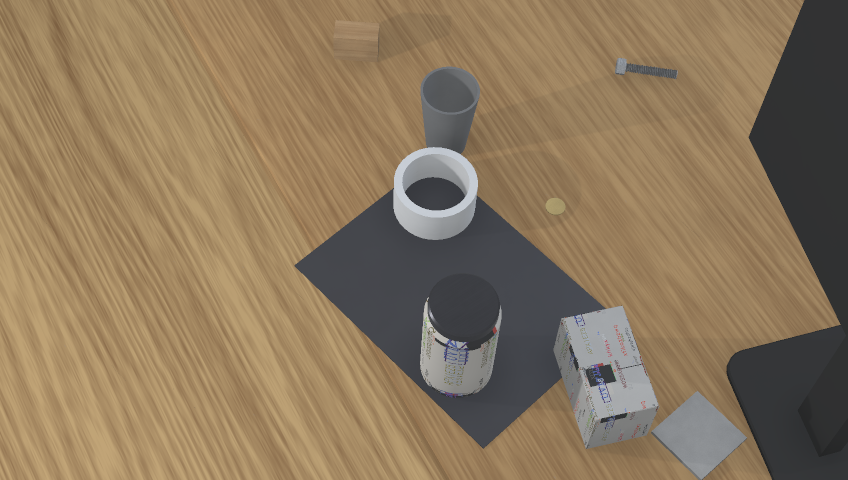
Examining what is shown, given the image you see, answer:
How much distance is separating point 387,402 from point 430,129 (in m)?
0.75

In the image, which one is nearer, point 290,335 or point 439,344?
point 439,344

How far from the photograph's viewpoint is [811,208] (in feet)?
4.58

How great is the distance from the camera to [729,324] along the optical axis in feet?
5.05

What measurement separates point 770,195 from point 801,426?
0.30 metres

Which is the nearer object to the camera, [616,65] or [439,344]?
[439,344]

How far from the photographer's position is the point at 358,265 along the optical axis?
1559 mm

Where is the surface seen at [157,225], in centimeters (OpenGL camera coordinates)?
(-45.8, 2.5, -238.9)

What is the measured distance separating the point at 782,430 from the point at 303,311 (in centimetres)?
103.0

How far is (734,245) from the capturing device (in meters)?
1.59

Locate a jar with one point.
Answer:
[460,335]

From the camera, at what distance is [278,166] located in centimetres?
162.5

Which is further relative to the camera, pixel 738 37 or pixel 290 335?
pixel 290 335

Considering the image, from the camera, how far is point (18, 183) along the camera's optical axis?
95.38 inches

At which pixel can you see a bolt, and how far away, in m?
(643, 69), 1.701 m

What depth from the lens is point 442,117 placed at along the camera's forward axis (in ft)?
5.09

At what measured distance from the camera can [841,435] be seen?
4.618 ft

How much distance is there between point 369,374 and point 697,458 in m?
0.89

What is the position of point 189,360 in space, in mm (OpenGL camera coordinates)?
(-381, -196, -2260)
